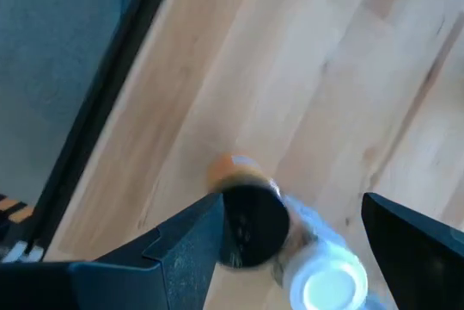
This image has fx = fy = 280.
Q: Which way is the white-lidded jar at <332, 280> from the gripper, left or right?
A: I'm going with right.
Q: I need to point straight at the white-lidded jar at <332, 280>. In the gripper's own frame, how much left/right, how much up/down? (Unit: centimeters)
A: It's 2.5 cm right and 6.1 cm down in the gripper's frame.
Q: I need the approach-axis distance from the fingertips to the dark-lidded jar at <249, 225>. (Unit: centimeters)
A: Around 1.8 cm to go.
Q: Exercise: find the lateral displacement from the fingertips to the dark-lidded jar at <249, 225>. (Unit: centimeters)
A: 2.0 cm left, roughly.
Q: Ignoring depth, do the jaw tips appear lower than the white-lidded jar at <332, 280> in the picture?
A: No.
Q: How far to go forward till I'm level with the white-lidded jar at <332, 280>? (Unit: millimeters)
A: Roughly 22 mm ahead of the tips.
